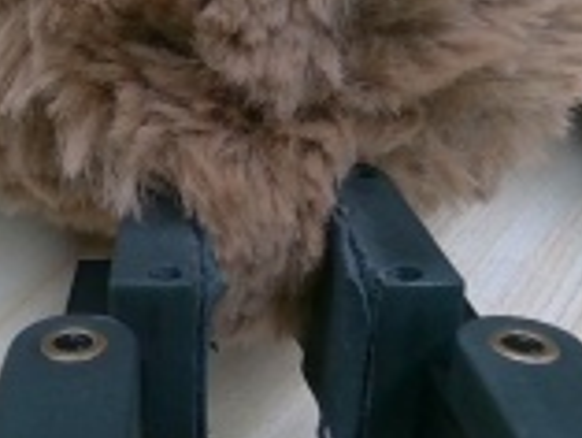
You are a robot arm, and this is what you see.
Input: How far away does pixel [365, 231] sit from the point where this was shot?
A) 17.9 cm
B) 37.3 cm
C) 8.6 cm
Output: C) 8.6 cm
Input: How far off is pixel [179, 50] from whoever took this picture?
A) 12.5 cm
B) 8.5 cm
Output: B) 8.5 cm
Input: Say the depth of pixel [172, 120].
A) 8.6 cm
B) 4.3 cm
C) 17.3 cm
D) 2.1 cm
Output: A) 8.6 cm
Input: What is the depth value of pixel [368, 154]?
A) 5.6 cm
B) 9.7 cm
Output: B) 9.7 cm
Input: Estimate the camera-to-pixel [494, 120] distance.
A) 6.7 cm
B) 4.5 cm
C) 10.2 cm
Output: C) 10.2 cm
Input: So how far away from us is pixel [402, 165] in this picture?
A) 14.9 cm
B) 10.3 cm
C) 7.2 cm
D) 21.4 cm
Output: B) 10.3 cm
